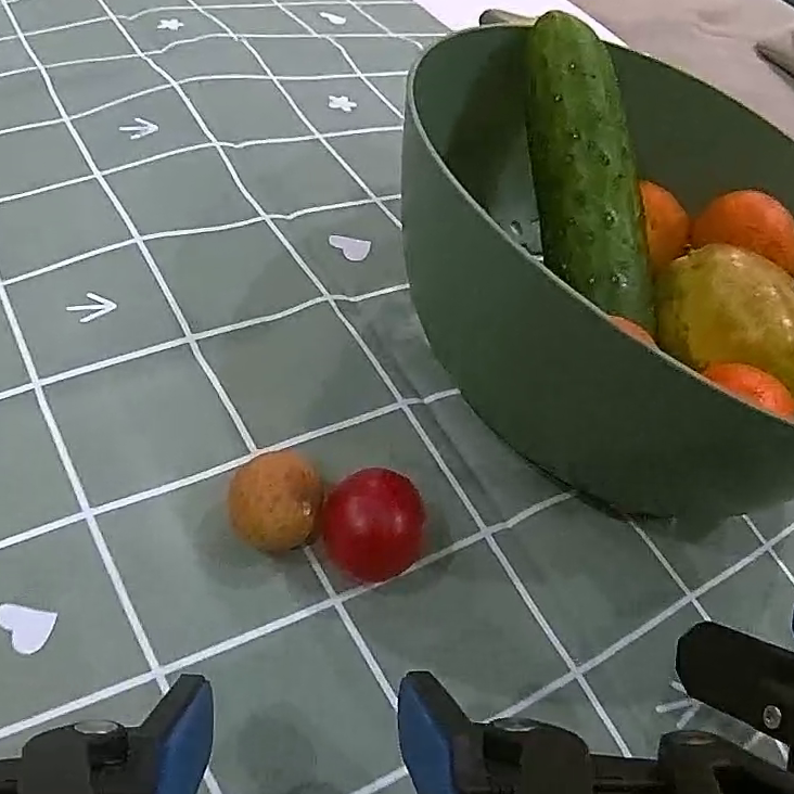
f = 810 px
(1) To centre the brownish fruit located at (273, 499) in the next shot, should the wrist yaw right or left?
Options: right | left
Solution: left
(2) Suppose a robot must pull the brownish fruit located at (273, 499), not push it, so it lines up with the image centre. Which side of the brownish fruit located at (273, 499) should the gripper hold, left or right?
Options: right | left
Solution: right
